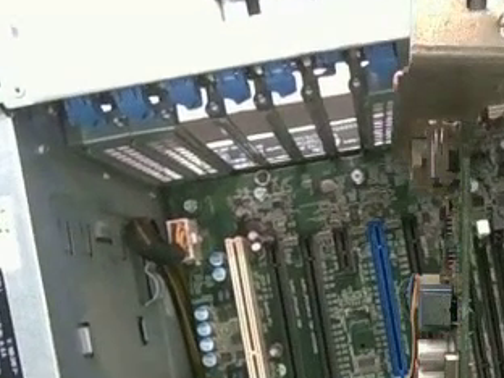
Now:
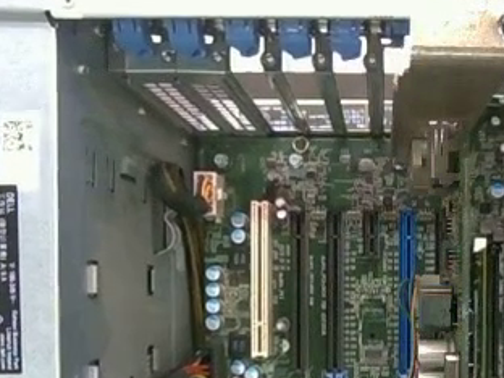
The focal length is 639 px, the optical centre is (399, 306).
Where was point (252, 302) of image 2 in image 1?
[243, 334]
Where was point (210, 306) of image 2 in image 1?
[204, 344]
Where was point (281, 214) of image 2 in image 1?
[256, 246]
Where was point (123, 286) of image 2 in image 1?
[117, 341]
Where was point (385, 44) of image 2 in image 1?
[318, 74]
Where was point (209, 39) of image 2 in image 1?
[154, 100]
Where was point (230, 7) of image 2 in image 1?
[166, 70]
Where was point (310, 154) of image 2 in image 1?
[273, 185]
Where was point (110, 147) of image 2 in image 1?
[82, 215]
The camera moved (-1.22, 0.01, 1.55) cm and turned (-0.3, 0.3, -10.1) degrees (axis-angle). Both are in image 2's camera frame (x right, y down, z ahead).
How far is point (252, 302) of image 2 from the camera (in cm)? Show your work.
Match in image 1: (243, 334)
Lens distortion: small
Without the rotation = (243, 334) rotated by (0.3, -0.3, 10.1) degrees = (237, 303)
Disparity in x = 237 - 252 = -15 px
Pixels from centre = 237 - 399 = -162 px
Depth = (focal length * move right - pixels from centre * move ahead) / disparity = (639 * (-1.22) - (-162) * 1.55) / (-15) = (-779.58 - (-251.1)) / (-15) = -528.48 / (-15) = 35.2 cm
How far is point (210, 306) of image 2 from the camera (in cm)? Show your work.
Match in image 1: (204, 344)
Lens distortion: small
Without the rotation = (204, 344) rotated by (0.3, -0.3, 10.1) degrees = (197, 306)
Disparity in x = 197 - 210 = -13 px
Pixels from centre = 197 - 399 = -202 px
Depth = (focal length * move right - pixels from centre * move ahead) / disparity = (639 * (-1.22) - (-202) * 1.55) / (-13) = (-779.58 - (-313.1)) / (-13) = -466.48 / (-13) = 35.9 cm
